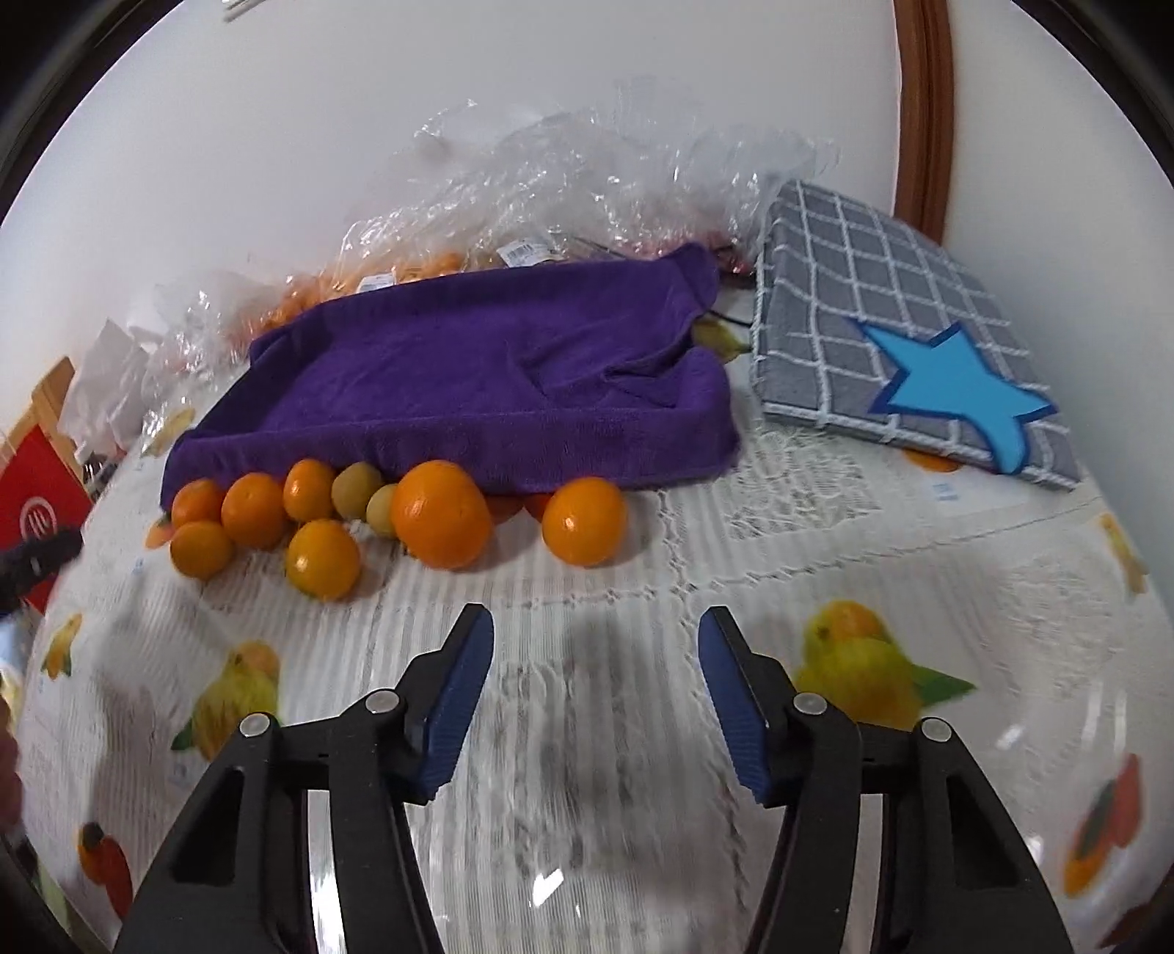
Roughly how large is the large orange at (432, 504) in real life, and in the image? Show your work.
True span ≈ 4.2 cm
Edge pixels: (408, 471), (473, 560)
Span in the image = √((473 − 408)² + (560 − 471)²) = 110 px
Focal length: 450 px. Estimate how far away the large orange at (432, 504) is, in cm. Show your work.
Depth = focal length × true span ÷ span in the image = 450 × 4.2 ÷ 110 = 17.2 cm
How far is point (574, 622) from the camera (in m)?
0.16
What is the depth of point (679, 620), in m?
0.16
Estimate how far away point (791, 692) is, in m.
0.08
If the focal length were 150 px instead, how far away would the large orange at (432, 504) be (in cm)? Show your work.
Depth = focal length × true span ÷ span in the image = 150 × 4.2 ÷ 110 = 5.7 cm
